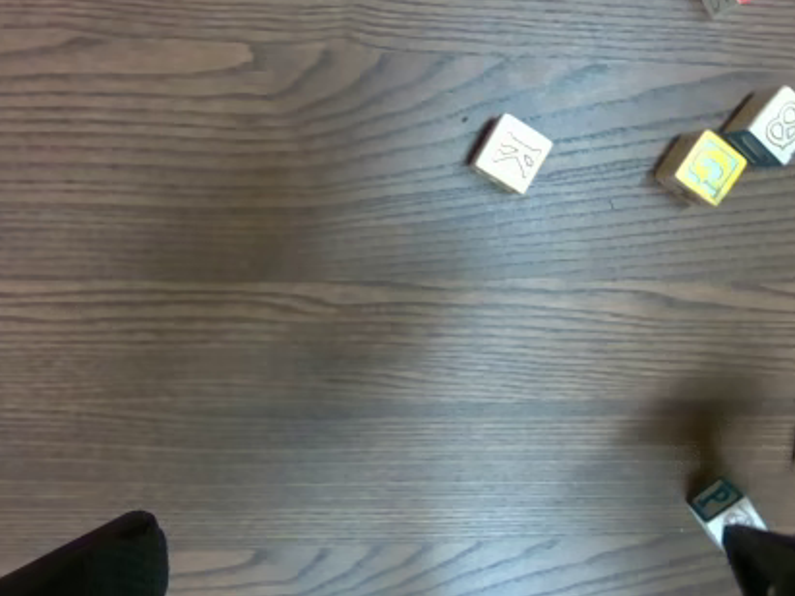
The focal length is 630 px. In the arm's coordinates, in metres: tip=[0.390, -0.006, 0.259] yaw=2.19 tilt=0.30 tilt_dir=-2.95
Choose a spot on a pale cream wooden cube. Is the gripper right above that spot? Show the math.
Pale cream wooden cube: pixel (511, 157)
Where the gripper would land: (424, 299)
Offset right in the image ≈ 0.043 m
Offset up in the image ≈ 0.075 m
Image right, in the arm's axes = (cos(yaw), sin(yaw)) = (cos(2.19), sin(2.19)) = (-0.580, 0.814)
Image up, in the arm's axes = (-sin(yaw), cos(yaw)) = (-0.814, -0.580)
Move = offset right × image right + offset up × image up = 0.043 × (-0.580, 0.814) + 0.075 × (-0.814, -0.580) = (-0.086, -0.008) m
Goal = tip + move = (0.390, -0.006) + (-0.086, -0.008) = (0.304, -0.014) m
Distance to move = √((-0.086)² + (-0.008)²) = 0.086 m
Lined up (within 0.02 m)? 0.086 ≥ 0.02, so no
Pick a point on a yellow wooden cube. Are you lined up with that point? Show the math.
Yellow wooden cube: pixel (701, 169)
Where the gripper would land: (424, 299)
Offset right in the image ≈ 0.143 m
Offset up in the image ≈ 0.071 m
Image right, in the arm's axes = (cos(yaw), sin(yaw)) = (cos(2.19), sin(2.19)) = (-0.580, 0.814)
Image up, in the arm's axes = (-sin(yaw), cos(yaw)) = (-0.814, -0.580)
Move = offset right × image right + offset up × image up = 0.143 × (-0.580, 0.814) + 0.071 × (-0.814, -0.580) = (-0.141, 0.075) m
Goal = tip + move = (0.390, -0.006) + (-0.141, 0.075) = (0.249, 0.069) m
Distance to move = √((-0.141)² + 0.075²) = 0.160 m
Lined up (within 0.02 m)? 0.160 ≥ 0.02, so no
